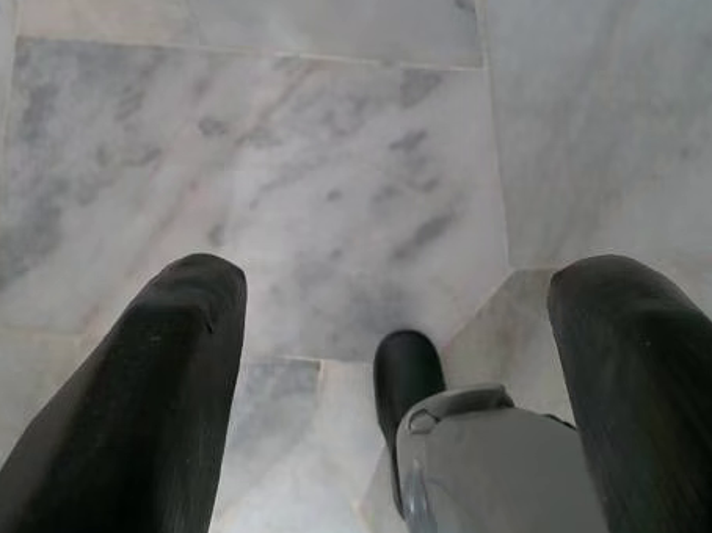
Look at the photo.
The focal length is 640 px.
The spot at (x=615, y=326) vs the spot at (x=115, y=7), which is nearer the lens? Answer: The spot at (x=615, y=326).
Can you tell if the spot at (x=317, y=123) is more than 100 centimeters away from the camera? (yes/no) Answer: No.
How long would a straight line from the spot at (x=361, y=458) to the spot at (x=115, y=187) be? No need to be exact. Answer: 38 centimeters.
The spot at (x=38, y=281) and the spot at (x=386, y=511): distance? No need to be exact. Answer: 43 centimeters.
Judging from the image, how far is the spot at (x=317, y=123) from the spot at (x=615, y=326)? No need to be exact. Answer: 61 centimeters.
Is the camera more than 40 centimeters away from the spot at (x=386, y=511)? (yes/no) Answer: Yes.
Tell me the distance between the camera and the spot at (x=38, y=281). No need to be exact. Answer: 67 centimeters.
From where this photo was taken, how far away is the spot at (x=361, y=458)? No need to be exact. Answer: 65 centimeters.
